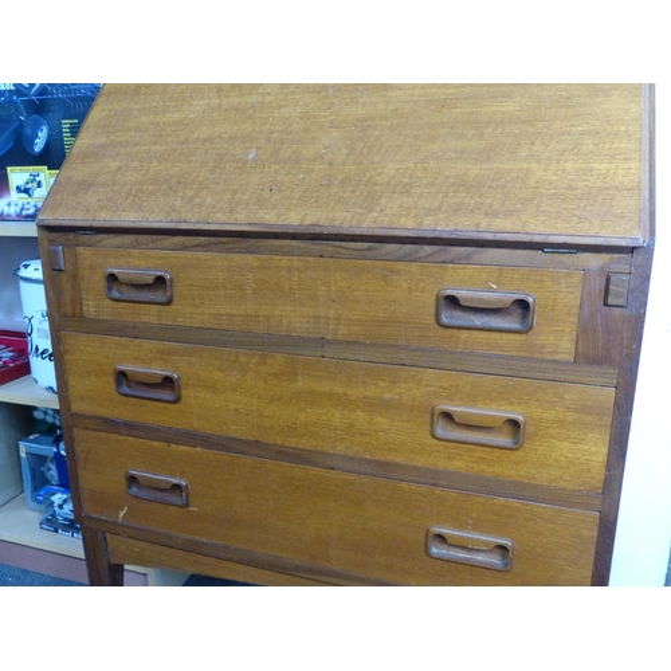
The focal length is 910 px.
distance from camera to the teak writing bureau at <350, 326>?
A) 196.8 centimeters
B) 66.6 centimeters
C) 38.8 centimeters
D) 114.5 centimeters
D
Please tell me the depth of the bottom drawer at <333, 518> as seen from the camera.
A) 121.8 centimeters
B) 184.3 centimeters
C) 80.5 centimeters
A
distance camera the drawer front at <352, 409>
A) 236.6 centimeters
B) 28.7 centimeters
C) 58.0 centimeters
D) 117.1 centimeters
D
Give the 3D distance separating the teak writing bureau at <350, 326> and the bottom drawer at <333, 518>.
A) 26.7 centimeters
B) 37.7 centimeters
C) 18.9 centimeters
A
Is it more than 200 centimeters from the camera to point <430, 152>?
A) Yes
B) No
B
Give me the range from the camera to point <412, 550>.
A) 53.3 centimeters
B) 119.1 centimeters
C) 178.0 centimeters
D) 79.7 centimeters
B
